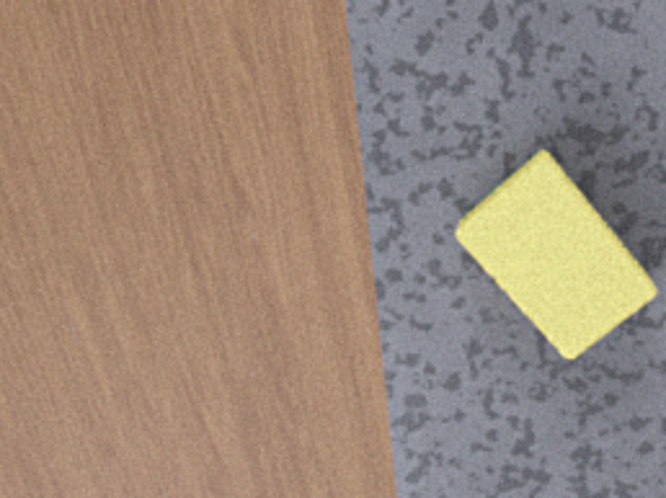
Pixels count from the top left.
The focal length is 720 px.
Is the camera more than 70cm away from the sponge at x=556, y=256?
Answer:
No.
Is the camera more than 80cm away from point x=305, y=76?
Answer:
No.
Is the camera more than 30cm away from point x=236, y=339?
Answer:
Yes.
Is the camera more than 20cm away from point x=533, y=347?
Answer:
Yes.
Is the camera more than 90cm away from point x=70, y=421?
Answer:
No.
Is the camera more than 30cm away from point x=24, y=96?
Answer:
Yes.
